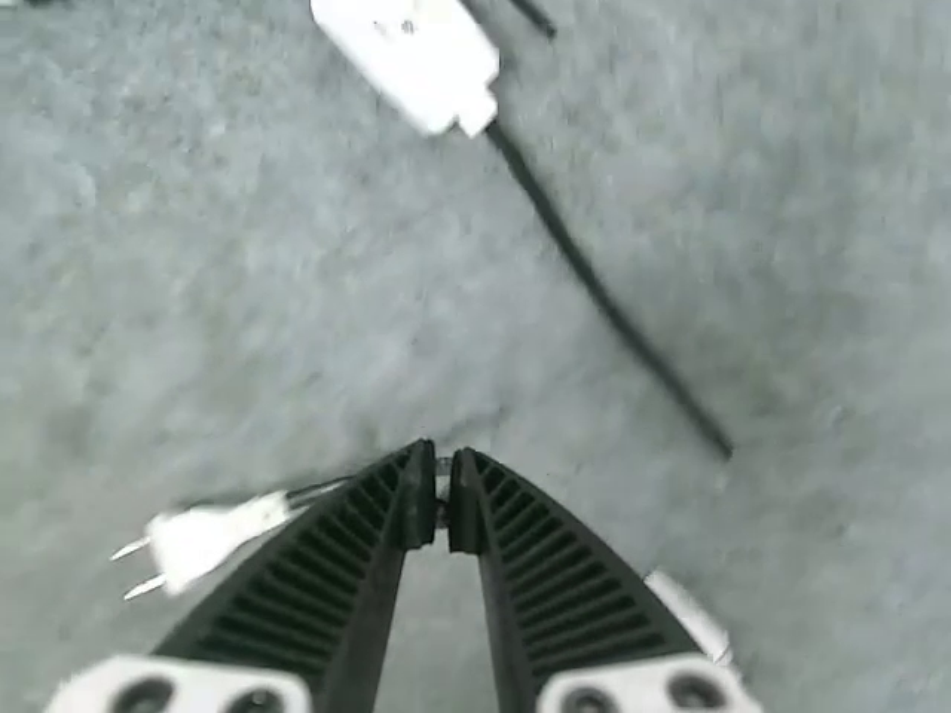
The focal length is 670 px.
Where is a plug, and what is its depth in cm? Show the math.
Pixel: (192, 542)
Endpoints: (186, 509), (222, 562)
Apparent size = sqrt((222 - 186)**2 + (562 - 509)**2) = 64 px
Actual size ~ 2.0 cm
Distance from the camera = focal length * actual size / apparent size = 670 * 2.0 / 64 = 20.9 cm
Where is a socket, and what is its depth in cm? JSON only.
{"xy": [409, 58], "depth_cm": 18.7}
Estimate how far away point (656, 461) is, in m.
0.23
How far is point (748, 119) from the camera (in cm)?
22.4
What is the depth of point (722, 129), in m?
0.22
